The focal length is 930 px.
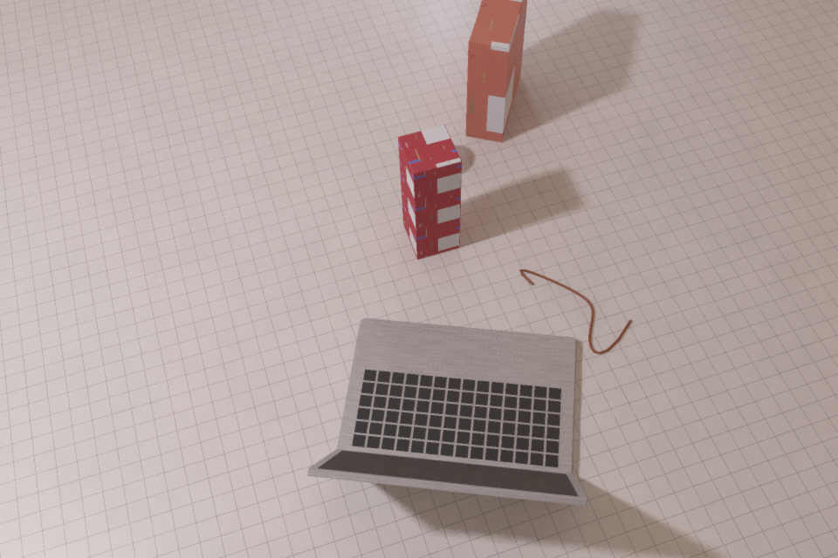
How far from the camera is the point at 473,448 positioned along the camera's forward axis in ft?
3.886

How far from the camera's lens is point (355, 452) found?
1166 millimetres

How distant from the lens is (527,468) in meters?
1.169

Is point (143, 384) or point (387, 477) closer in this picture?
point (387, 477)

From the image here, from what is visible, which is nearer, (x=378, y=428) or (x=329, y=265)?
(x=378, y=428)

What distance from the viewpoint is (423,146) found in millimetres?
1225

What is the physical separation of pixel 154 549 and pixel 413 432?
0.350 metres

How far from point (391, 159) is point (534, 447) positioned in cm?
53.3

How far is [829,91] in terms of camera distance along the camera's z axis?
1531mm

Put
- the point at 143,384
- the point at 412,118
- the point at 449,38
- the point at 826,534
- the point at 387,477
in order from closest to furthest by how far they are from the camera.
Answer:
the point at 387,477 < the point at 826,534 < the point at 143,384 < the point at 412,118 < the point at 449,38

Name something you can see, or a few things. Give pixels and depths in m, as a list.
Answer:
- box (494,66): 1.355 m

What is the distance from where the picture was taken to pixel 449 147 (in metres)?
1.222

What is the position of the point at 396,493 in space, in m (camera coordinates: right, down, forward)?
(-0.028, 0.271, 1.167)

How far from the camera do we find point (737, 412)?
47.93 inches

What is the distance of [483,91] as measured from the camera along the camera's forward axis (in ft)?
4.602

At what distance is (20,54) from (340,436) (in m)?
0.945

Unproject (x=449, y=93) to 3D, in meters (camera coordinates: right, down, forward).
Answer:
(0.052, -0.309, 1.548)

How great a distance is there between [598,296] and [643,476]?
272mm
